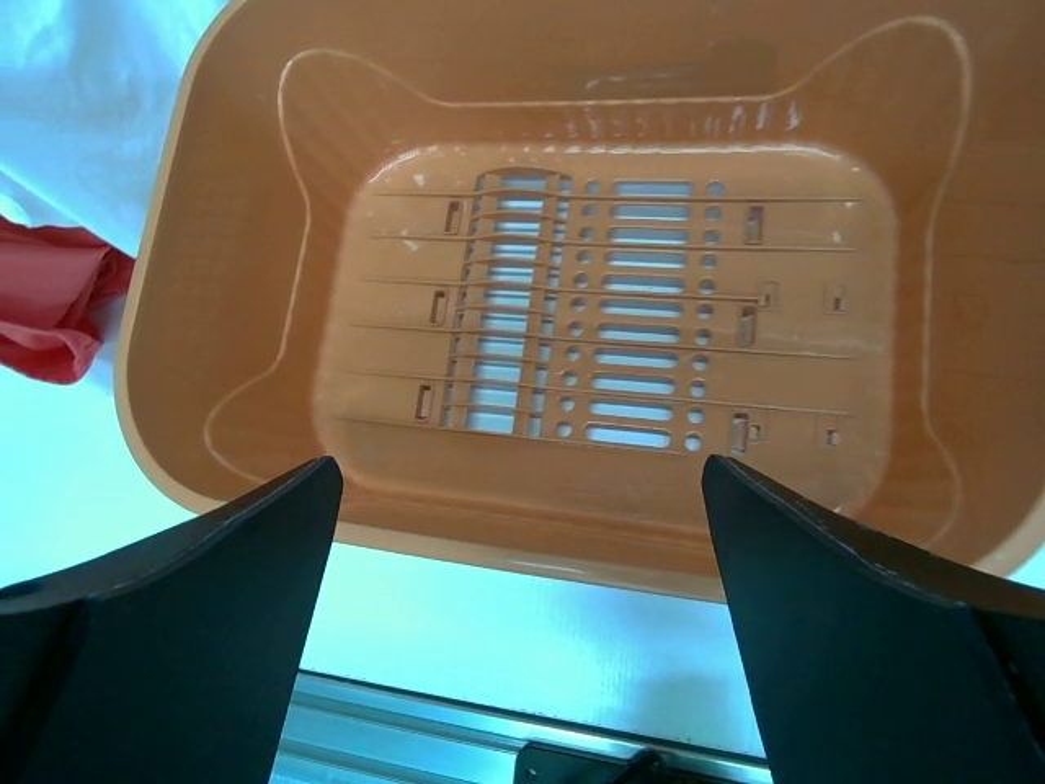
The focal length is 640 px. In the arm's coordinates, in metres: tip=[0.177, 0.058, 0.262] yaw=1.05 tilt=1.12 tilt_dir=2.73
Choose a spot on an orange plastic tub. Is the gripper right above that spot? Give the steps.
Orange plastic tub: at (513, 257)
Where the gripper would land: (611, 517)
Gap right in the image ≈ -0.059 m
Gap up in the image ≈ 0.169 m
Image right, in the arm's axes = (cos(yaw), sin(yaw)) = (cos(1.05), sin(1.05)) = (0.498, 0.867)
Image up, in the arm's axes = (-sin(yaw), cos(yaw)) = (-0.867, 0.498)
Move = gap right * image right + gap up * image up = -0.059 * (0.498, 0.867) + 0.169 * (-0.867, 0.498) = (-0.176, 0.033) m
New position = tip + move = (0.177, 0.058) + (-0.176, 0.033) = (0.001, 0.091) m
Length of the move = sqrt((-0.176)^2 + 0.033^2) = 0.179 m
Lined up (within 0.02 m)? 0.179 >= 0.02, so no
